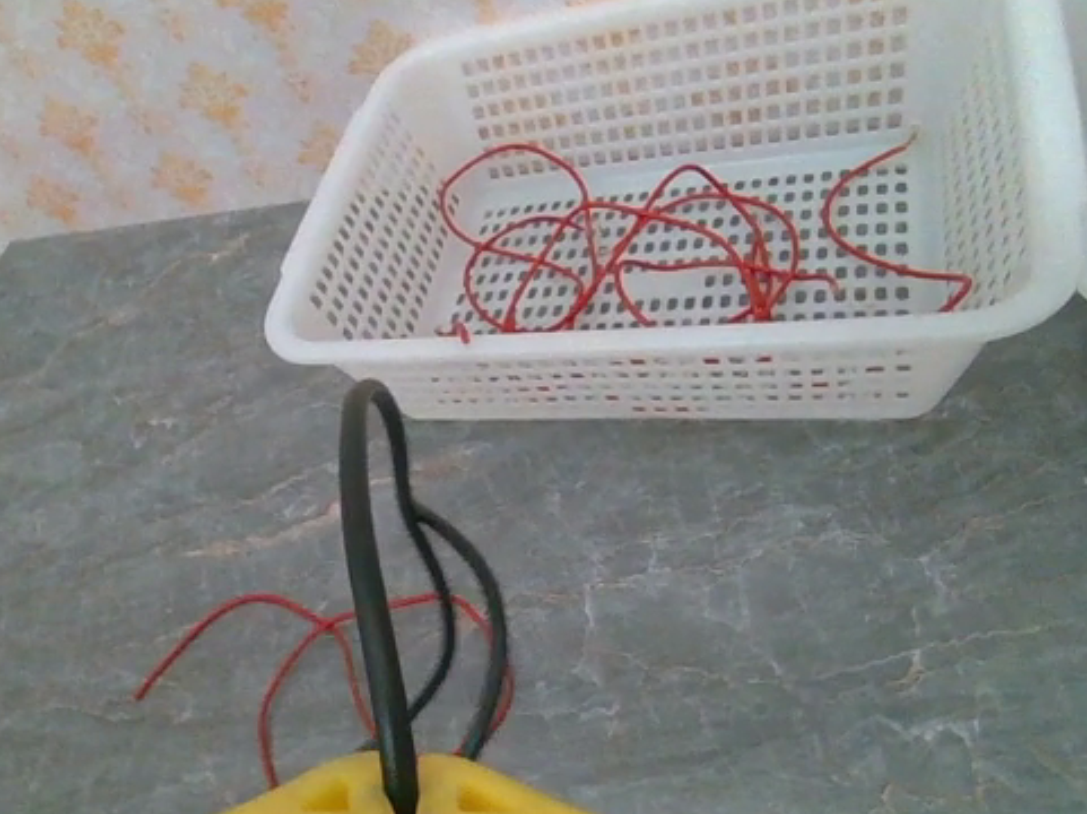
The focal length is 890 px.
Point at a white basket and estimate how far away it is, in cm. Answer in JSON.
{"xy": [776, 75], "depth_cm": 50.0}
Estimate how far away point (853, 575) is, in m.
0.384
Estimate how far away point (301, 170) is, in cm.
67.5
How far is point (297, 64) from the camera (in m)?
0.599
